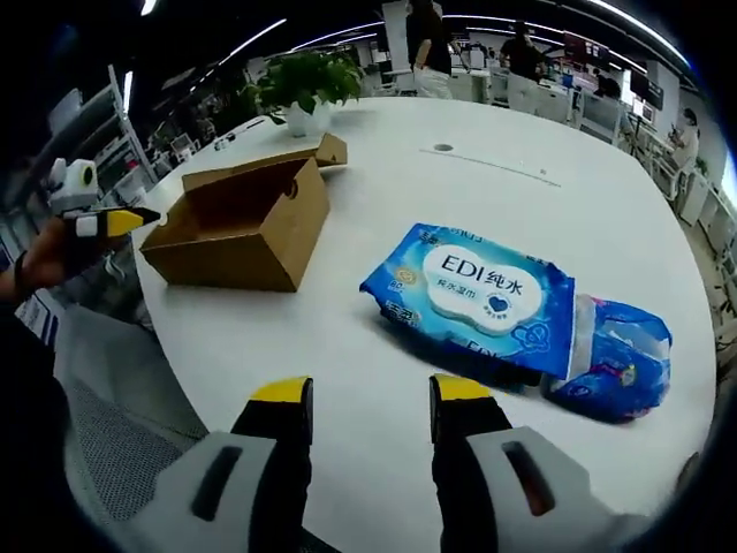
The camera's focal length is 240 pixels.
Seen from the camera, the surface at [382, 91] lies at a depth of 325 cm.
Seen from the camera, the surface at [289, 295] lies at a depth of 26 cm.
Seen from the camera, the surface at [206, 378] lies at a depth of 21 cm.
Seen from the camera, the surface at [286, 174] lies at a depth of 31 cm.
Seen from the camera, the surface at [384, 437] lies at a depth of 16 cm.
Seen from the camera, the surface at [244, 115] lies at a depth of 210 cm.
